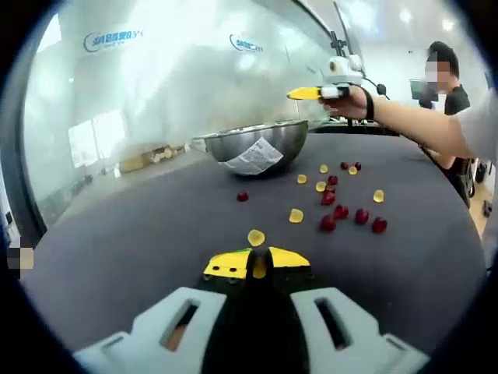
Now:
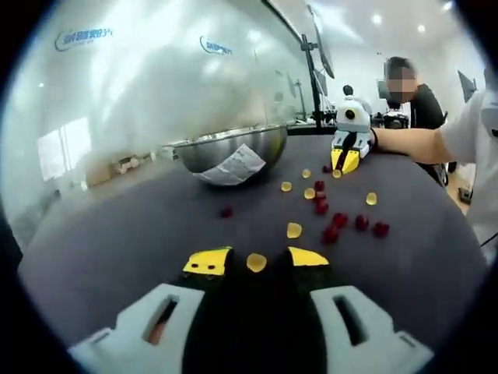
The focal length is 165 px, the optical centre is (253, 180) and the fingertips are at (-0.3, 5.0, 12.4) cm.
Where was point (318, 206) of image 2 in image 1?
[325, 198]
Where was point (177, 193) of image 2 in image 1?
[203, 181]
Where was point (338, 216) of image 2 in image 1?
[339, 208]
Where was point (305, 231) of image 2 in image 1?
[306, 218]
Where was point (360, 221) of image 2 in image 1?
[360, 214]
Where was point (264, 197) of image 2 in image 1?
[280, 187]
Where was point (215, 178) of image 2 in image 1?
[237, 167]
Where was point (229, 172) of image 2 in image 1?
[250, 162]
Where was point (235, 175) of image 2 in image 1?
[255, 165]
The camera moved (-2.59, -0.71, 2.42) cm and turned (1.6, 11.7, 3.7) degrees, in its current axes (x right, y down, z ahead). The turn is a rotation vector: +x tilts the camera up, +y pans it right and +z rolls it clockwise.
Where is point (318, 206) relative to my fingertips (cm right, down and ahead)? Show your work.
Match in image 1: (325, 198)
Lens distortion: small
Corrected for the turn = (325, 198) rotated by (-1.6, -11.7, -3.7) degrees = (289, 198)
Shift in x = 289 − 318 = -29 px
Pixels from centre = 289 − 253 = 36 px
Depth = (focal length × move right − pixels from centre × move ahead) ÷ shift = (165 × (-2.59) − 36 × 2.42) ÷ (-29) = (-427.35 − 87.12) ÷ (-29) = -514.47 ÷ (-29) = 17.7 cm
Right of the camera ≈ 7.5 cm
Down from the camera ≈ 2.9 cm
Offset = (right, down, depth) − fingertips = (7.5, 2.9, 17.7) − (-0.3, 5.0, 12.4) = (7.8, -2.1, 5.3) cm
Between the fingers? no
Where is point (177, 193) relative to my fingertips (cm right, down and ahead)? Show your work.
Match in image 1: (203, 181)
Lens distortion: too large to triangulate
Depth ≈ 30.0 cm
Right of the camera ≈ -15.1 cm
Down from the camera ≈ 2.6 cm
Offset = (right, down, depth) − fingertips = (-15.1, 2.6, 30.0) − (-0.3, 5.0, 12.4) = (-14.8, -2.4, 17.6) cm
Between the fingers? no
